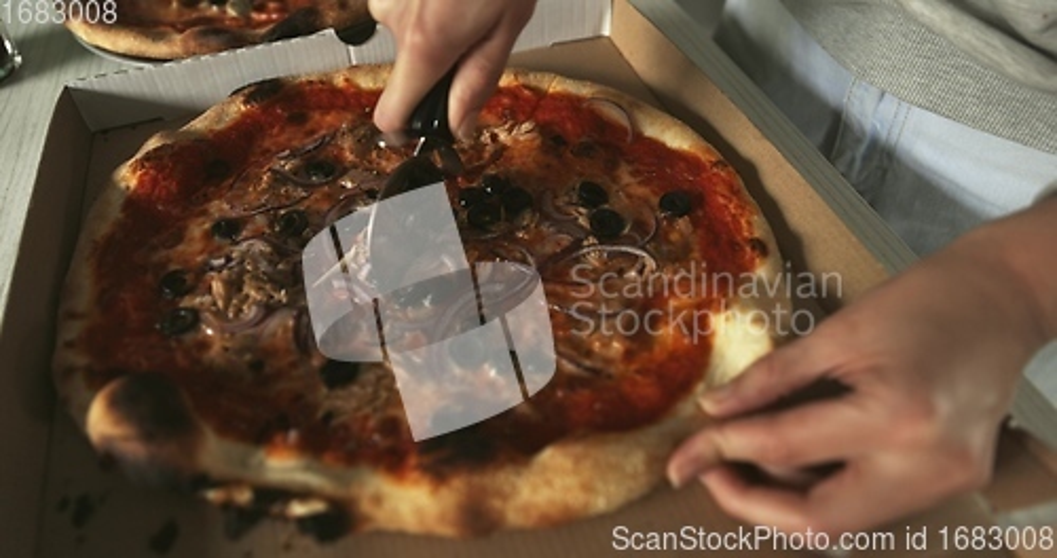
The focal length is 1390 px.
For the spot at (872, 343) versus the spot at (402, 315), closer to the camera is the spot at (872, 343).
Looking through the camera, the pizza at (339, 428) is about 56.1 cm away.
The depth of the spot at (223, 370) is 58.0 cm.
The depth of the spot at (89, 459) is 55.8 cm.
As the crow flies, the pizza at (339, 428) to the spot at (872, 343) is 21.5 cm.
